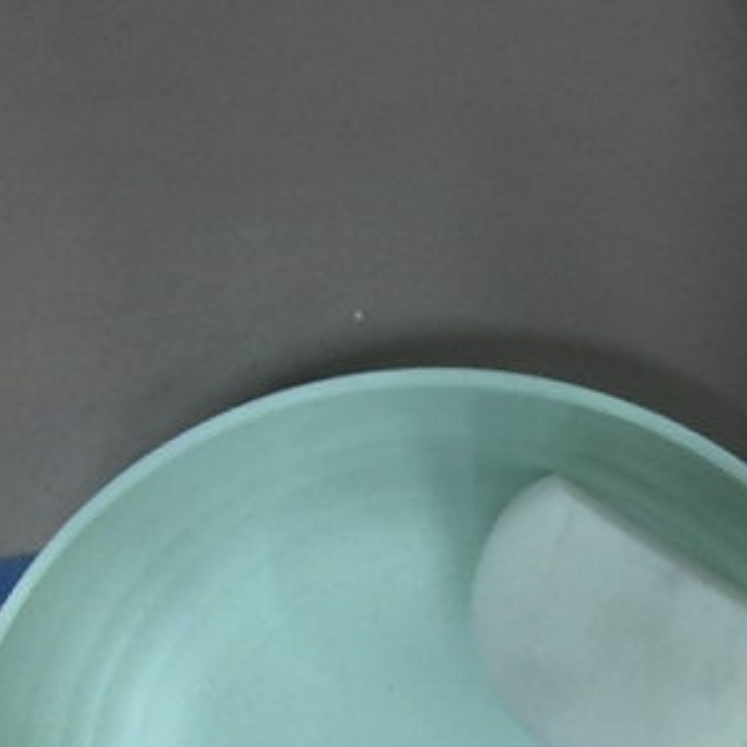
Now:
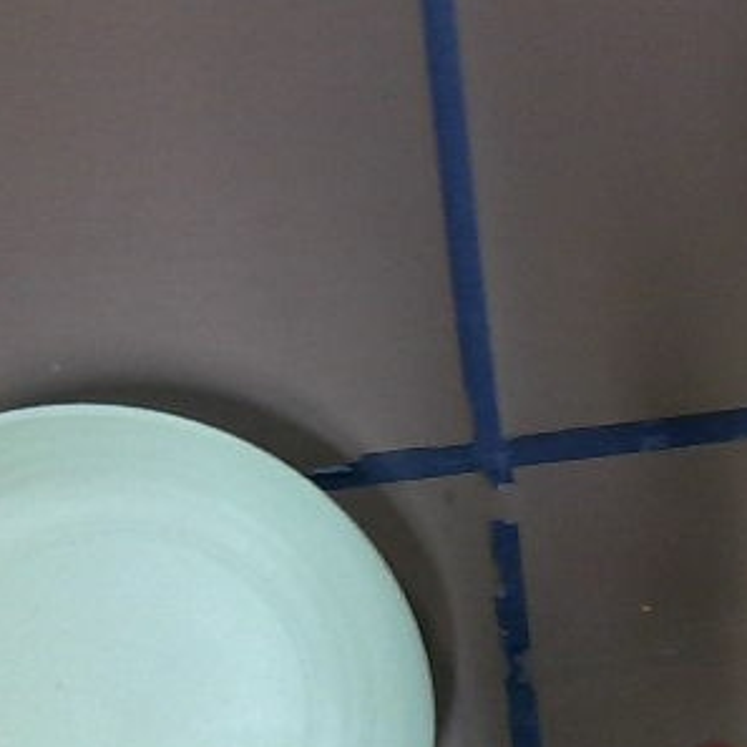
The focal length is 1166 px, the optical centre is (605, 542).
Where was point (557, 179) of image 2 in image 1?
out of view
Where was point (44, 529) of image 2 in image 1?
[349, 560]
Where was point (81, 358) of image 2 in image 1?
[400, 304]
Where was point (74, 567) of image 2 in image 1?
[390, 615]
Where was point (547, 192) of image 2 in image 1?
out of view
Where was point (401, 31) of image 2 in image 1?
out of view
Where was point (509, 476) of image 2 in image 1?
out of view
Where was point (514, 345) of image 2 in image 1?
out of view
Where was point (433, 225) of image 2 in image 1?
out of view
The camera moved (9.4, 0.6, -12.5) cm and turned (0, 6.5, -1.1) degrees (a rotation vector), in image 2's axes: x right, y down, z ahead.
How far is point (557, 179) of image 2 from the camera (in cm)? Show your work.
Same point in image 1: out of view, so can't triangulate
Estimated depth: about 36.7 cm
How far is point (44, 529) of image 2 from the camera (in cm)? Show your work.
Same point in image 1: (349, 560)
Lens distortion: small
With the camera's turn undone = (349, 560) rotated by (0, -6.5, 1.1) degrees = (206, 554)
Shift in x = 206 - 44 = 162 px
Pixels from centre = 206 - 605 = -399 px
Depth = (focal length * move right - pixels from centre * move ahead) / shift = (1166 * 9.4 - (-399) * (-12.5)) / 162 = (10960.4 - 4987.5) / 162 = 5972.9 / 162 = 36.9 cm
